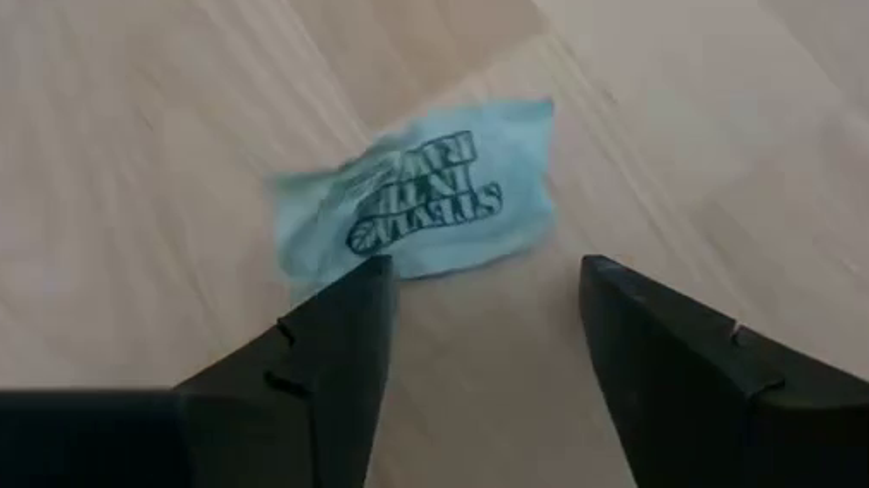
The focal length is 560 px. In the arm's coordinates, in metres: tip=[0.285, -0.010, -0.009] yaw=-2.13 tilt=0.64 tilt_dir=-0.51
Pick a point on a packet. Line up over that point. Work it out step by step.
Packet: at (418, 193)
Spot straight below the gripper: (483, 277)
Error right in the image: about -0.013 m
Error up in the image: about 0.017 m
Image right, in the arm's axes = (cos(yaw), sin(yaw)) = (cos(-2.13), sin(-2.13)) = (-0.531, -0.848)
Image up, in the arm's axes = (-sin(yaw), cos(yaw)) = (0.848, -0.531)
Move = error right * image right + error up * image up = -0.013 * (-0.531, -0.848) + 0.017 * (0.848, -0.531) = (0.021, 0.002) m
New position = tip + move = (0.285, -0.010) + (0.021, 0.002) = (0.306, -0.008) m
Length of the move = sqrt(0.021^2 + 0.002^2) = 0.021 m
Lined up before the move (within 0.02 m)? 0.021 >= 0.02, so no
